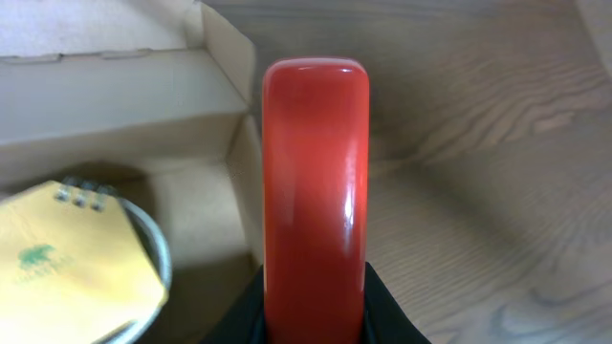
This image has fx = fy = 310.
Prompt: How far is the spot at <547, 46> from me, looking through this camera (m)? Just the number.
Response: 0.508

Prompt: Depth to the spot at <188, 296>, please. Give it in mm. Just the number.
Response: 241

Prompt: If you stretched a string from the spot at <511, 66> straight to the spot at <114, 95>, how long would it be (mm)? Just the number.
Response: 516

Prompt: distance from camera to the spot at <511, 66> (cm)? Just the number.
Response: 46.1

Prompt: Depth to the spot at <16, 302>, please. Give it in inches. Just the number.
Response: 5.4

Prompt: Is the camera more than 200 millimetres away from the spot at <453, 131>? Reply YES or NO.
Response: YES.

